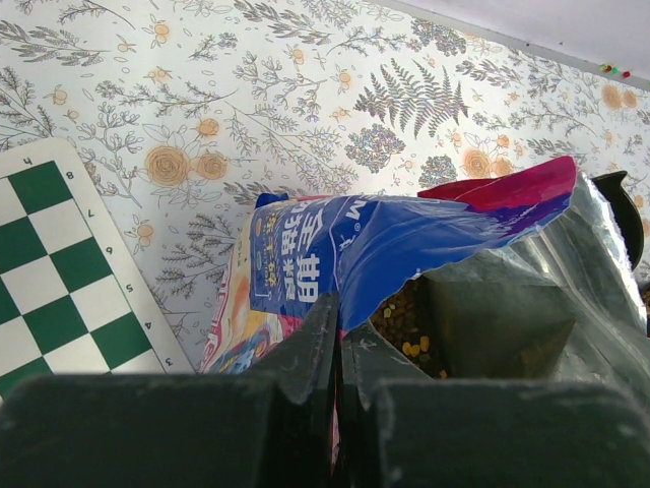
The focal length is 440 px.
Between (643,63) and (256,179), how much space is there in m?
0.647

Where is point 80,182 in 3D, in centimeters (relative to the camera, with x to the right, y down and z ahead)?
(-21.5, -5.4, 39.3)

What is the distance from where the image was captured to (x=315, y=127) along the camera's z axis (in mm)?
475

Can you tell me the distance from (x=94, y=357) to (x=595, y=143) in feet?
2.223

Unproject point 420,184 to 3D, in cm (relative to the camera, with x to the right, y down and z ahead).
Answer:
(11.2, -6.9, 50.7)

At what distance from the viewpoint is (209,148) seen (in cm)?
43.5

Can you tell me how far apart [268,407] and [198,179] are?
414 millimetres

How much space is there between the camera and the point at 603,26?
1.907 feet

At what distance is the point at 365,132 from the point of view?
49.4 cm

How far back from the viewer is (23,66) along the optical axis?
0.395m

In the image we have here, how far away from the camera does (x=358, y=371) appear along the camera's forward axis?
0.267 ft

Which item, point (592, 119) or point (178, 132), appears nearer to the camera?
point (178, 132)

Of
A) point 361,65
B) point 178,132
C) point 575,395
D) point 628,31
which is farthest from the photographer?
point 628,31

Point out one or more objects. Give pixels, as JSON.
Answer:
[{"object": "open bag", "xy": [389, 239]}]

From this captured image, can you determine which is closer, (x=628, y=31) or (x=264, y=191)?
(x=264, y=191)

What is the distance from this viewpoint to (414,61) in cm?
53.2

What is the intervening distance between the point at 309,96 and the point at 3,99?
0.912 feet

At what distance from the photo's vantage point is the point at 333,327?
0.357 feet
